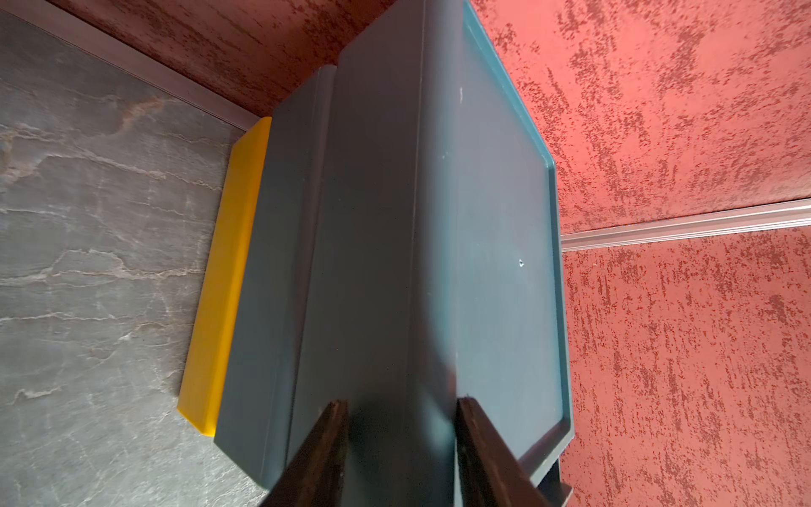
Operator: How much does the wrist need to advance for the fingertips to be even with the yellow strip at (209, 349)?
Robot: 3.0 inches or so.
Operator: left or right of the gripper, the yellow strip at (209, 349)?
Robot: Left, as far as I can tell.
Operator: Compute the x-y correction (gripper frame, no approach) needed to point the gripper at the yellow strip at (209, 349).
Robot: The gripper should go 4.9 inches left and 1.9 inches down.
